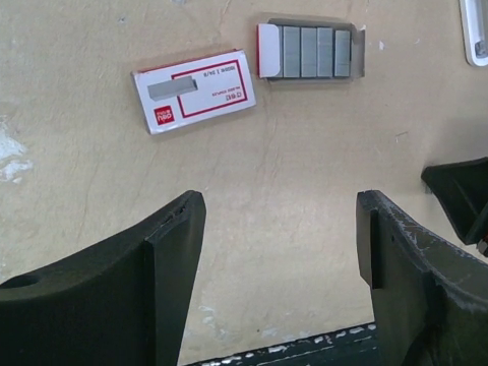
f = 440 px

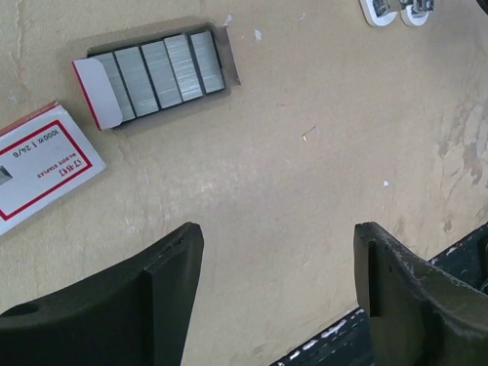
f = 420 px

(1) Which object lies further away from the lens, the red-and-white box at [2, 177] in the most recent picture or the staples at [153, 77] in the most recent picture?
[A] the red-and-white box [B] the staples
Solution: [B]
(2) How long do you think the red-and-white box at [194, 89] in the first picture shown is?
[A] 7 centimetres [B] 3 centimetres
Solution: [A]
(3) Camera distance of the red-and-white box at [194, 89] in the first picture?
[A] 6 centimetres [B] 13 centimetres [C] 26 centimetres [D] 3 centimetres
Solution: [C]
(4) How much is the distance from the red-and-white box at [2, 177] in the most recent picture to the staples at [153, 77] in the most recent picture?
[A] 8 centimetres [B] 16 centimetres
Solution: [A]
